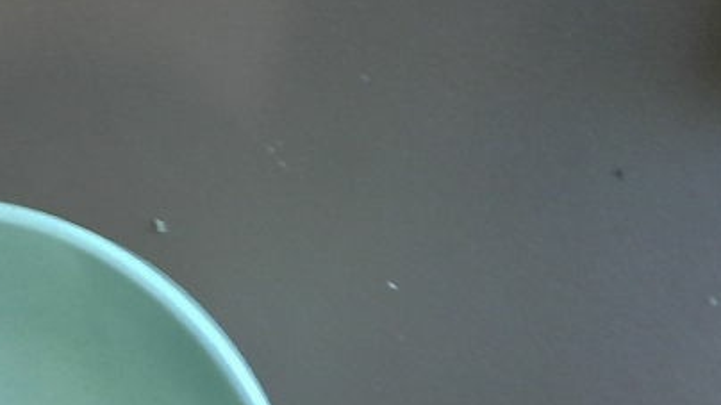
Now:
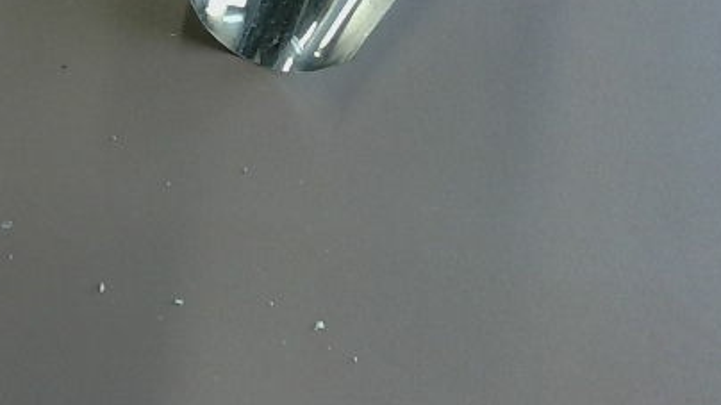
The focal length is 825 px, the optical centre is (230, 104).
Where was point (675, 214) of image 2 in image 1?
out of view
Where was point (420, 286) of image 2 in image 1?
out of view
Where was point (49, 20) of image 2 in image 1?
[593, 93]
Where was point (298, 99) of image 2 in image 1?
out of view
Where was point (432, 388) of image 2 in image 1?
out of view
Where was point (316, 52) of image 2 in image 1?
out of view
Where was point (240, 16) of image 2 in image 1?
out of view
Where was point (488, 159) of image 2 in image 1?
out of view
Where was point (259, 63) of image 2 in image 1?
out of view
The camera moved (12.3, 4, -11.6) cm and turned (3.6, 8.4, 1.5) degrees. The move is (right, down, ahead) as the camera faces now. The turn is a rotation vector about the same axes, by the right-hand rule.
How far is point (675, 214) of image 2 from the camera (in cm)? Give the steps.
Same point in image 1: out of view, so can't triangulate
Depth ≈ 30.0 cm
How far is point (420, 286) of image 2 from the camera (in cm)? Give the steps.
Same point in image 1: out of view, so can't triangulate
Depth ≈ 30.0 cm
